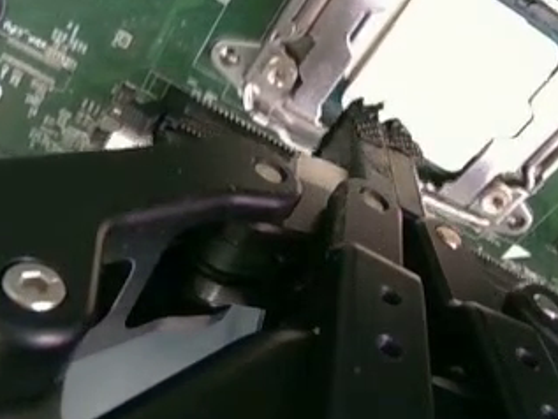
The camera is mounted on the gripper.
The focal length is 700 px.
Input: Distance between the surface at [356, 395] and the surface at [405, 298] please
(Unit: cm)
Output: Somewhere around 2.4 centimeters.
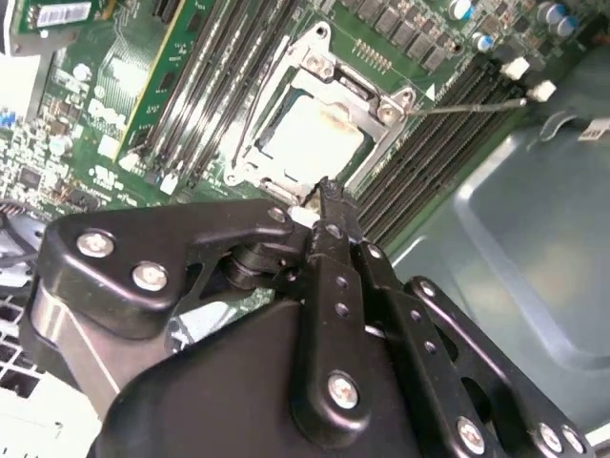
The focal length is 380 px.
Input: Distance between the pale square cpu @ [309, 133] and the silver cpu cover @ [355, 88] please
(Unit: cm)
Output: Somewhere around 3.3 centimeters.
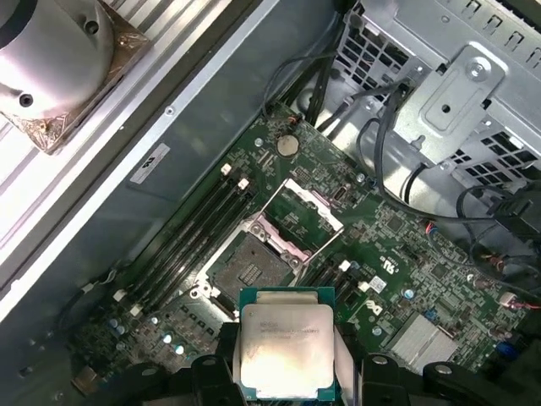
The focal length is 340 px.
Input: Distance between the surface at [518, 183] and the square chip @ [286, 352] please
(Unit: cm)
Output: Somewhere around 24.8 centimeters.
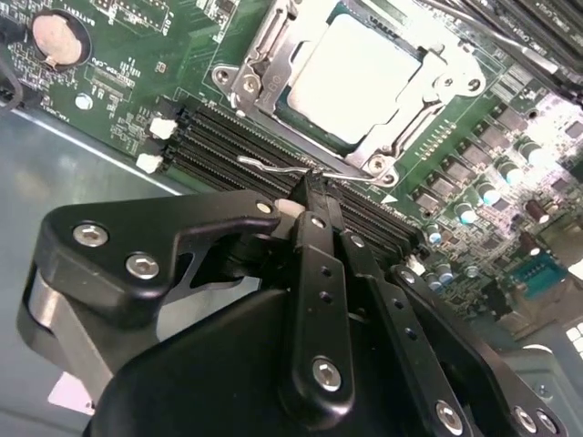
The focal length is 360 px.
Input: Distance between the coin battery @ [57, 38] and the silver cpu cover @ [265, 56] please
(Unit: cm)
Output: Somewhere around 8.8 centimeters.
